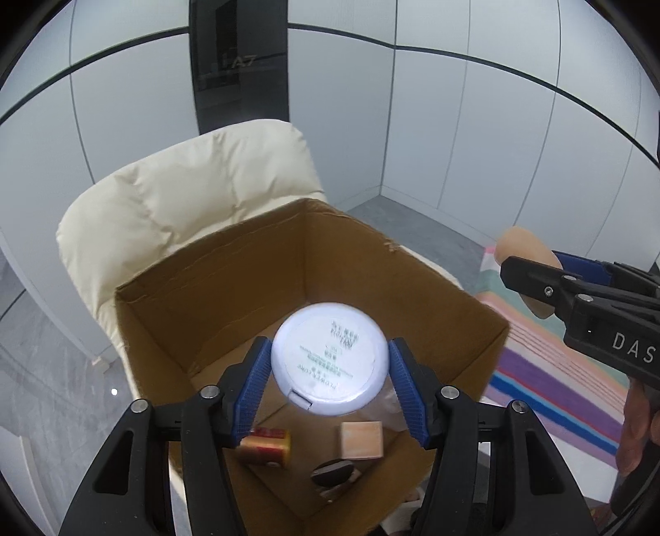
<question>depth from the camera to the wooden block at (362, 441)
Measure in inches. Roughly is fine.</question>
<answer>About 10 in from the camera.</answer>
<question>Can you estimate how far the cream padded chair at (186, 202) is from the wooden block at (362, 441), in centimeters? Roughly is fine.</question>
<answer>The distance is about 45 cm.</answer>
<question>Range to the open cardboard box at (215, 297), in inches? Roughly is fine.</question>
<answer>Somewhere near 13 in.</answer>
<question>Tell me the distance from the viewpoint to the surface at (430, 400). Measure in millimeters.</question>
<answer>That's 73 mm.</answer>
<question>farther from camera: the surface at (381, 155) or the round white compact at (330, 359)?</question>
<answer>It would be the surface at (381, 155).</answer>
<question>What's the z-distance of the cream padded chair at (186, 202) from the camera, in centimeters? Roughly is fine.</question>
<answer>I'd estimate 37 cm.</answer>
